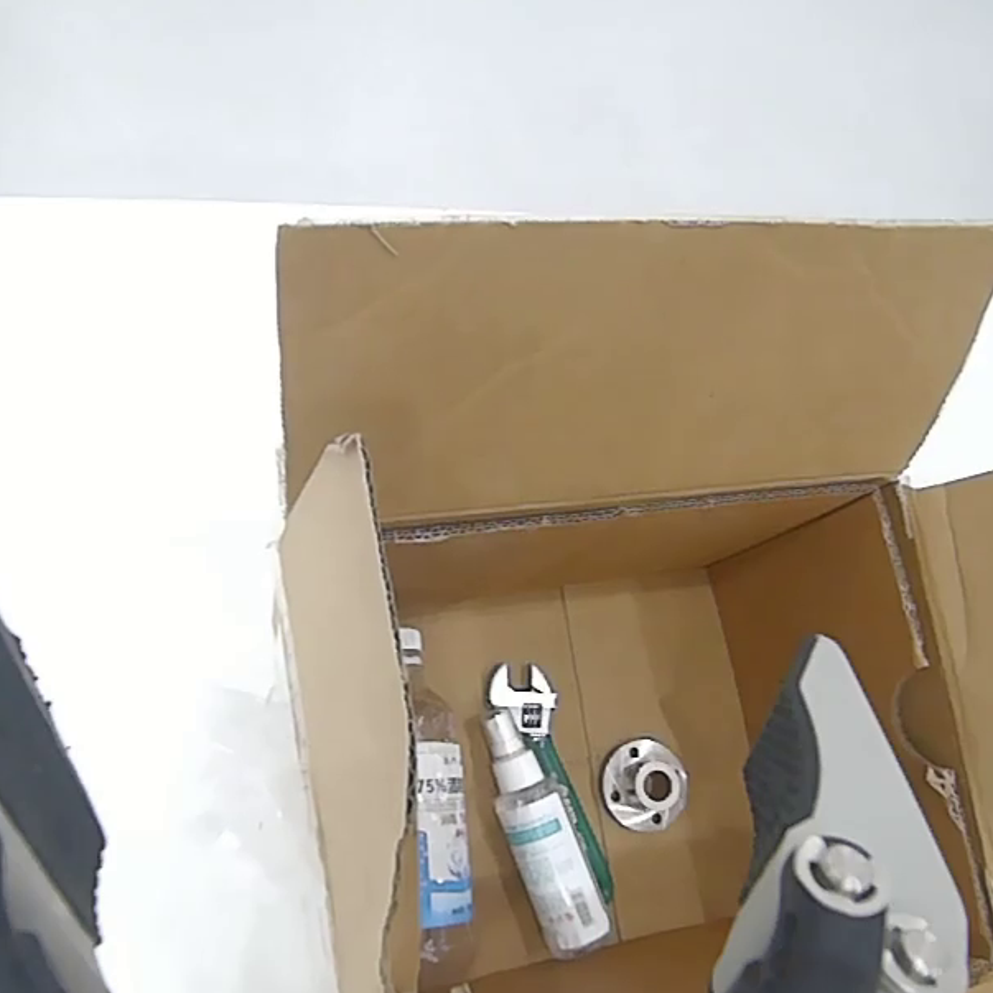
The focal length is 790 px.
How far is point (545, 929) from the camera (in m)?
0.443
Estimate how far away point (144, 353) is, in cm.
48.6
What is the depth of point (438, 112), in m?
1.334
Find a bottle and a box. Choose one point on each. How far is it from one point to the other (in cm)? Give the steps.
Bottle: pixel (532, 807), depth ≈ 44.4 cm
Box: pixel (620, 456), depth ≈ 33.1 cm
Difference across the image ≈ 17.7 cm
Depth difference = 44.4 - 33.1 = 11.3 cm
Straight-line distance = sqrt(difference across the image^2 + depth difference^2) = sqrt(17.7^2 + 11.3^2) = 21.0 cm
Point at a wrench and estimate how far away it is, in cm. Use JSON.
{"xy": [532, 699], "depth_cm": 48.0}
